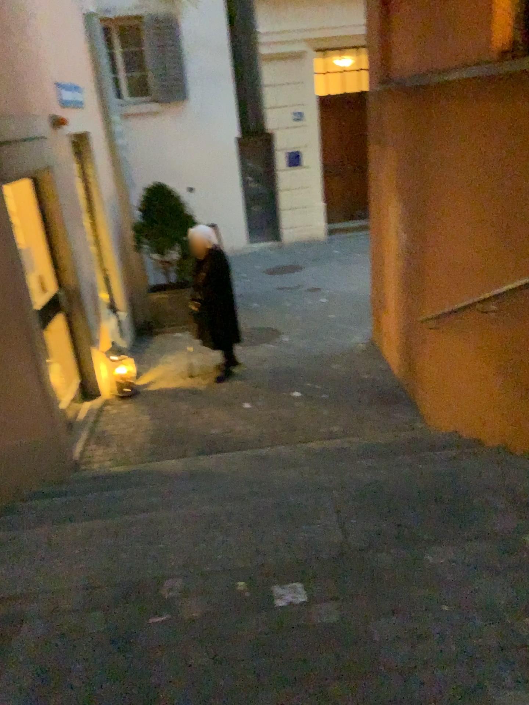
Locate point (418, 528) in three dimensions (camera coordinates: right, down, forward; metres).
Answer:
(0.56, 0.66, 2.10)

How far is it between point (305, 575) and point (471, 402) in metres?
1.95

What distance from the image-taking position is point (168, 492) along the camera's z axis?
2.73 m

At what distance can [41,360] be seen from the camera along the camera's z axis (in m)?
3.98

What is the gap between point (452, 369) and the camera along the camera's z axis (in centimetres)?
375

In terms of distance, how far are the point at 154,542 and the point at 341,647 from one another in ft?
2.71

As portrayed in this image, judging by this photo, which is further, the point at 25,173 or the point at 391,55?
the point at 391,55

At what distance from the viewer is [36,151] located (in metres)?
4.16

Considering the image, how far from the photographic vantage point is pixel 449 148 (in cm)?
344

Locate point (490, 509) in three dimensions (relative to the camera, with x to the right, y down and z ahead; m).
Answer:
(0.85, 0.61, 2.17)

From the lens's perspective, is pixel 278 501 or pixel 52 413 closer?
pixel 278 501

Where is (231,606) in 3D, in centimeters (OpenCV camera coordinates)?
(-10, 82, 183)

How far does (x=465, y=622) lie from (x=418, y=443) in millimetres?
1923

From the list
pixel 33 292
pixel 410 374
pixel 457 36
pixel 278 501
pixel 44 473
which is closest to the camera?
pixel 278 501

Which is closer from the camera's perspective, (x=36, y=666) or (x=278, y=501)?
(x=36, y=666)

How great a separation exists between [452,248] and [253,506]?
2070 millimetres

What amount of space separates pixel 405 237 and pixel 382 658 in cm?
347

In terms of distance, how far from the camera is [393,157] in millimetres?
4664

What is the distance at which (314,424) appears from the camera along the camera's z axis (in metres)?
4.70

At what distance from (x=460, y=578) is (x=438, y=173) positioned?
2602 millimetres

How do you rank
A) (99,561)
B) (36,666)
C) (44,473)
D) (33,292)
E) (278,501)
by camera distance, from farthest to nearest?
(33,292)
(44,473)
(278,501)
(99,561)
(36,666)

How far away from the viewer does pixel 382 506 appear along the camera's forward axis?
226 centimetres

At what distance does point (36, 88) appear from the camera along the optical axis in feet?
14.9
